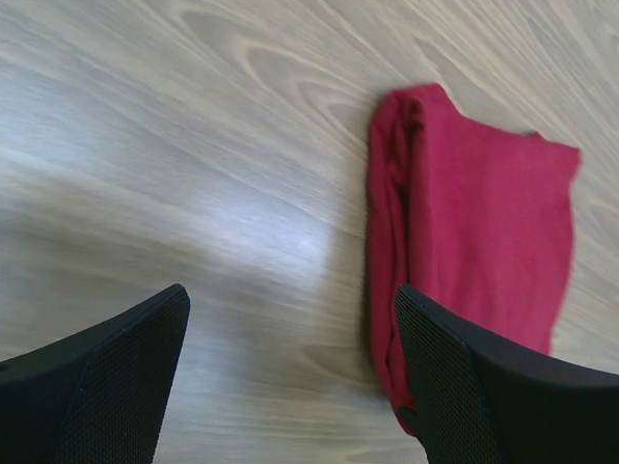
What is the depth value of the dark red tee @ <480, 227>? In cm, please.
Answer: Around 31.0 centimetres.
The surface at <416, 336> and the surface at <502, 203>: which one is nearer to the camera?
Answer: The surface at <416, 336>.
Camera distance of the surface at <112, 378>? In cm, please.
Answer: Around 9.2 centimetres.
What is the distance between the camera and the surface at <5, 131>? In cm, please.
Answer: Around 16.4 centimetres.
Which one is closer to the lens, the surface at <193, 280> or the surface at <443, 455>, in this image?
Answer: The surface at <443, 455>.
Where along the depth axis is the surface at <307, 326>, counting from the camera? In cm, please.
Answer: Around 25.3 centimetres.
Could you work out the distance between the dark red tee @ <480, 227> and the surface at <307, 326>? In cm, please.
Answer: Around 15.6 centimetres.
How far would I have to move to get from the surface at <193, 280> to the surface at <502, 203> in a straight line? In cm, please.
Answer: Around 24.6 centimetres.
